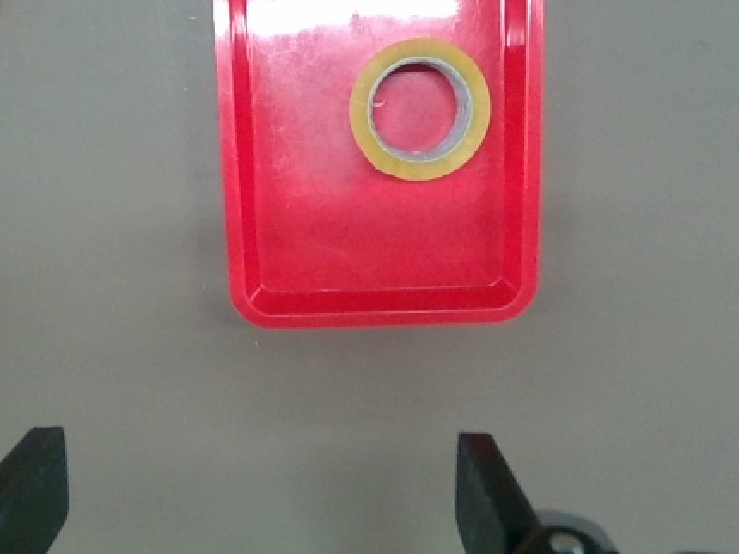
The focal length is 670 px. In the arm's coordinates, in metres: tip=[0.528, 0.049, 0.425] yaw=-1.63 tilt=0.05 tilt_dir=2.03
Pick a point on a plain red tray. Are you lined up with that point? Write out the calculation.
Plain red tray: pixel (335, 245)
Spot straight below the gripper: (314, 206)
Gap right in the picture ~ 0.019 m
Gap up in the picture ~ -0.035 m
Picture right, in the arm's axes = (cos(yaw), sin(yaw)) = (cos(-1.63), sin(-1.63)) = (-0.059, -0.998)
Picture up, in the arm's axes = (-sin(yaw), cos(yaw)) = (0.998, -0.059)
Move = gap right * picture right + gap up * picture up = 0.019 * (-0.059, -0.998) + (-0.035) * (0.998, -0.059) = (-0.036, -0.017) m
Target = tip + move = (0.528, 0.049) + (-0.036, -0.017) = (0.492, 0.032) m
Length of the move = sqrt((-0.036)**2 + (-0.017)**2) = 0.040 m
Lined up (within 0.02 m)? 0.040 >= 0.02, so no
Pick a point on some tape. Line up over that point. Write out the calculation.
Tape: pixel (439, 55)
Spot straight below the gripper: (314, 206)
Gap right in the picture ~ 0.100 m
Gap up in the picture ~ 0.124 m
Picture right, in the arm's axes = (cos(yaw), sin(yaw)) = (cos(-1.63), sin(-1.63)) = (-0.059, -0.998)
Picture up, in the arm's axes = (-sin(yaw), cos(yaw)) = (0.998, -0.059)
Move = gap right * picture right + gap up * picture up = 0.100 * (-0.059, -0.998) + 0.124 * (0.998, -0.059) = (0.118, -0.107) m
Target = tip + move = (0.528, 0.049) + (0.118, -0.107) = (0.646, -0.058) m
Length of the move = sqrt(0.118**2 + (-0.107)**2) = 0.159 m
Lined up before the move (within 0.02 m)? 0.159 >= 0.02, so no
